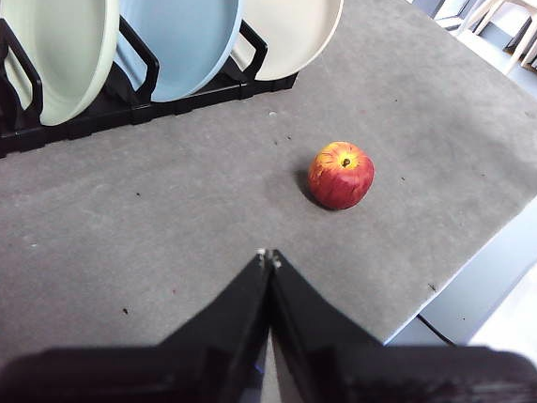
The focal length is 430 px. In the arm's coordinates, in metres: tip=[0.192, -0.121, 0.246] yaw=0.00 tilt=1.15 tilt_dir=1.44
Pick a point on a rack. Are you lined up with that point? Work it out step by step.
Rack: pixel (18, 125)
Spot straight below the gripper: below the picture
Error right in the picture ~ -0.190 m
Error up in the picture ~ 0.250 m
Picture right, in the arm's axes = (cos(yaw), sin(yaw)) = (cos(0.00), sin(0.00)) = (1.000, 0.000)
Picture up, in the arm's axes = (-sin(yaw), cos(yaw)) = (0.000, 1.000)
Move = error right * picture right + error up * picture up = -0.190 * (1.000, 0.000) + 0.250 * (0.000, 1.000) = (-0.190, 0.250) m
Target = tip + move = (0.192, -0.121) + (-0.190, 0.250) = (0.002, 0.129) m
Length of the move = sqrt((-0.190)**2 + 0.250**2) = 0.314 m
Lined up (within 0.02 m)? 0.314 >= 0.02, so no
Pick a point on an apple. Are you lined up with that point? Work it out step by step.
Apple: pixel (342, 175)
Spot straight below the gripper: below the picture
Error right in the picture ~ 0.135 m
Error up in the picture ~ 0.248 m
Picture right, in the arm's axes = (cos(yaw), sin(yaw)) = (cos(0.00), sin(0.00)) = (1.000, 0.000)
Picture up, in the arm's axes = (-sin(yaw), cos(yaw)) = (0.000, 1.000)
Move = error right * picture right + error up * picture up = 0.135 * (1.000, 0.000) + 0.248 * (0.000, 1.000) = (0.135, 0.248) m
Target = tip + move = (0.192, -0.121) + (0.135, 0.248) = (0.327, 0.127) m
Length of the move = sqrt(0.135**2 + 0.248**2) = 0.282 m
Lined up (within 0.02 m)? 0.282 >= 0.02, so no
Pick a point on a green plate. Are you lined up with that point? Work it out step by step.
Green plate: pixel (60, 29)
Spot straight below the gripper: below the picture
Error right in the picture ~ -0.174 m
Error up in the picture ~ 0.332 m
Picture right, in the arm's axes = (cos(yaw), sin(yaw)) = (cos(0.00), sin(0.00)) = (1.000, 0.000)
Picture up, in the arm's axes = (-sin(yaw), cos(yaw)) = (0.000, 1.000)
Move = error right * picture right + error up * picture up = -0.174 * (1.000, 0.000) + 0.332 * (0.000, 1.000) = (-0.174, 0.332) m
Target = tip + move = (0.192, -0.121) + (-0.174, 0.332) = (0.018, 0.211) m
Length of the move = sqrt((-0.174)**2 + 0.332**2) = 0.375 m
Lined up (within 0.02 m)? 0.375 >= 0.02, so no
